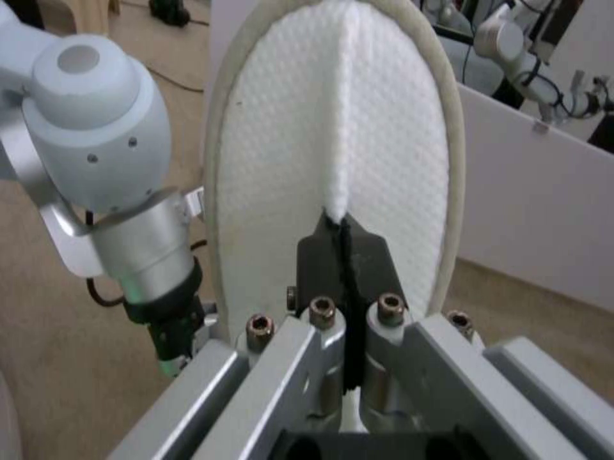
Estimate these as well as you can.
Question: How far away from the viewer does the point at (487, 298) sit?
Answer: 1.05 meters.

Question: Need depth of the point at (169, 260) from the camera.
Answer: 0.30 meters.

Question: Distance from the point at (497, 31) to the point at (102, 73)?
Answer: 1.12 meters.

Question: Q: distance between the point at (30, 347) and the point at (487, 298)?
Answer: 1.20 meters.

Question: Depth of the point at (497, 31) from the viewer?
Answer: 0.97 meters.

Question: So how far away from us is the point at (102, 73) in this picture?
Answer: 0.23 meters.

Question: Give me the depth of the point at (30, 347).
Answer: 0.53 meters.

